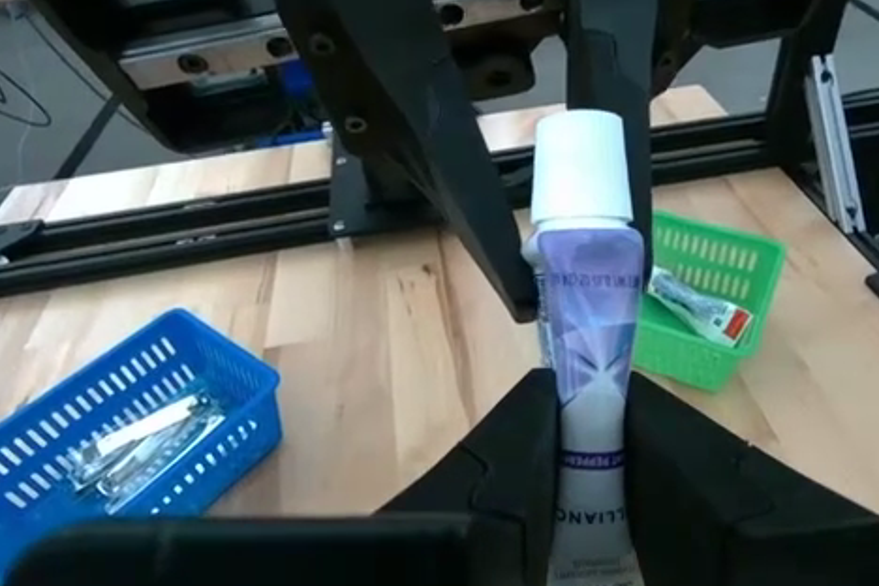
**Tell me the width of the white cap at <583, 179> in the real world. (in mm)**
15 mm

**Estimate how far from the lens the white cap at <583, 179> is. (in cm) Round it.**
9 cm

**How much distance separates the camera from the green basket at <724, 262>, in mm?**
441 mm

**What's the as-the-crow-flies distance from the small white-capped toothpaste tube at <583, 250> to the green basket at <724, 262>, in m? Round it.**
0.38 m

